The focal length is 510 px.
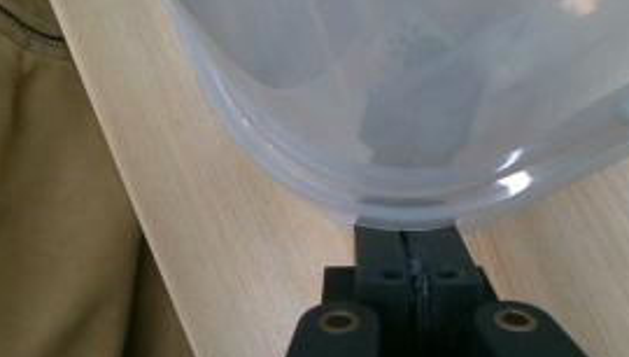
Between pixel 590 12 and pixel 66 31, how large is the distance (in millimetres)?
241

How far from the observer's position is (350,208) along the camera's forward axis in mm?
124

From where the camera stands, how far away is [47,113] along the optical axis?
261 millimetres

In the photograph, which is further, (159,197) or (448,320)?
(159,197)

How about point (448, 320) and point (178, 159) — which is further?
point (178, 159)

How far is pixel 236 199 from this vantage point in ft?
0.742

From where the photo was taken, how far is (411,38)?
21.9cm

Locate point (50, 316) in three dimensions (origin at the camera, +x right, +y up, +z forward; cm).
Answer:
(-11.5, -6.0, 22.7)

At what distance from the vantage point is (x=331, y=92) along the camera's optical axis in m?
0.224

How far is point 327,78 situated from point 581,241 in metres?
0.125

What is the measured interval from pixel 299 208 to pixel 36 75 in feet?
0.503

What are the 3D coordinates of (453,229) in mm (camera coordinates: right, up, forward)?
(29, -11, 103)

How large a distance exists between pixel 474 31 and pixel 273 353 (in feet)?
0.529

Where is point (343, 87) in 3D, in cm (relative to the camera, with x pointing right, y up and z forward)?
(1.3, 4.0, 22.4)

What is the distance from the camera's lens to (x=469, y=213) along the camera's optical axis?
107 millimetres

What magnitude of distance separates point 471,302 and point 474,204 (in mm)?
37

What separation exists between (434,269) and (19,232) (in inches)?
8.28

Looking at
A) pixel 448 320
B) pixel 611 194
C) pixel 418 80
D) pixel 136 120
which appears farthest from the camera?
pixel 136 120

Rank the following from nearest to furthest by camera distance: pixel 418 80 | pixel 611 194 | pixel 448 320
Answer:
pixel 448 320 → pixel 611 194 → pixel 418 80

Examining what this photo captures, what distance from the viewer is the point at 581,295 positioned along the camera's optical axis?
0.187 meters

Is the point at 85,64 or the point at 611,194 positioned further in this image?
the point at 85,64

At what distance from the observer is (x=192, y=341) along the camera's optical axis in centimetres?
22.3

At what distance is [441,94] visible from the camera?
215 millimetres
